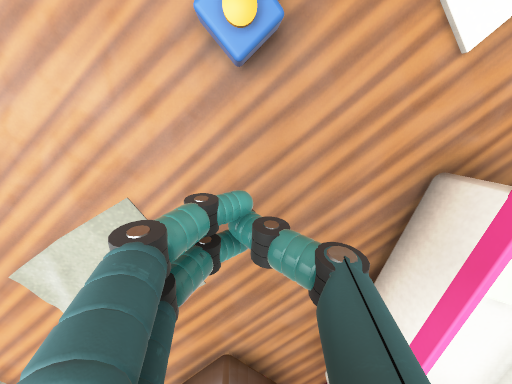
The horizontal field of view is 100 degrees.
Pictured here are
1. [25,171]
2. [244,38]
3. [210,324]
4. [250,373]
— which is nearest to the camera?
[244,38]

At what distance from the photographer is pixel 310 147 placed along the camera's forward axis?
20.6 centimetres

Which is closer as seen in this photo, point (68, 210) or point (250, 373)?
point (68, 210)

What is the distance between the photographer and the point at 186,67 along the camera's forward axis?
0.174 metres

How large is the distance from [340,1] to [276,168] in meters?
0.139

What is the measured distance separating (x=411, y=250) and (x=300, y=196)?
0.412ft

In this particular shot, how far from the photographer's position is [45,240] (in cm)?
21.9

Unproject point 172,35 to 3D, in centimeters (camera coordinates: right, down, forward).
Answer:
(-6.4, -12.0, 16.6)

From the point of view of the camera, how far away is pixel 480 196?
0.174 metres

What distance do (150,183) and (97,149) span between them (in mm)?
51

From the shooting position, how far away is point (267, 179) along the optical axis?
21.4 cm

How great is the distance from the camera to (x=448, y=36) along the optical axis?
18.1cm

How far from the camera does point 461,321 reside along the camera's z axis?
163 millimetres

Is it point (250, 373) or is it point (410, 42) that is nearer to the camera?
point (410, 42)

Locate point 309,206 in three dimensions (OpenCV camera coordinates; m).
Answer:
(0.057, 0.015, 0.229)

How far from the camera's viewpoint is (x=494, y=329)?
271 millimetres

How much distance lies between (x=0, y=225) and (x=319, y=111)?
0.321 meters

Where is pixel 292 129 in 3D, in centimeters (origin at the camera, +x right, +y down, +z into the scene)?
(3.3, -5.7, 19.9)

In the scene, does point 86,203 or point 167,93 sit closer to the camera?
point 167,93

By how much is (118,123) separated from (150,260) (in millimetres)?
169

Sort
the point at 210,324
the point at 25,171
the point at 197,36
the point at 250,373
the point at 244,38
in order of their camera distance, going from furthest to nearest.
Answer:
the point at 250,373, the point at 210,324, the point at 25,171, the point at 197,36, the point at 244,38

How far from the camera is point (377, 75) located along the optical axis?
188mm

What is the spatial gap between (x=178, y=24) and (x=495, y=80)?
0.280 m
